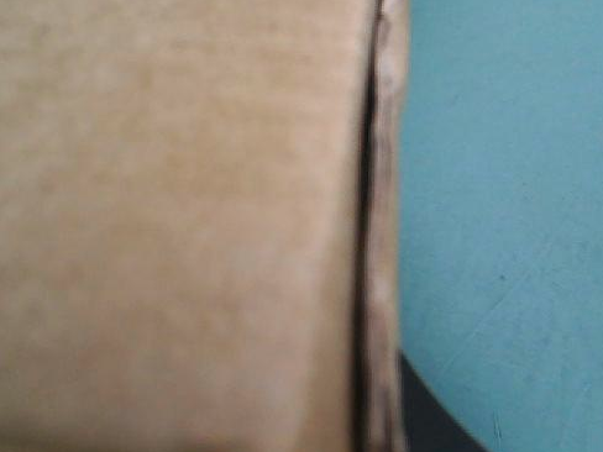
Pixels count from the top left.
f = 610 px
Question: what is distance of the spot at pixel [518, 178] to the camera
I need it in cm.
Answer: 24.0 cm.

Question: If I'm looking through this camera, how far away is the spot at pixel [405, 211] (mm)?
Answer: 242 mm.

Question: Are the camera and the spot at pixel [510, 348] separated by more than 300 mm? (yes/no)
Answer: No.

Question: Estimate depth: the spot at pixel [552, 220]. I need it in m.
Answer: 0.234 m.

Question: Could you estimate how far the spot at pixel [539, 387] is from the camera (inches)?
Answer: 8.7 in.

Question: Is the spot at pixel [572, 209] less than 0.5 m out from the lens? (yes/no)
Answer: Yes.

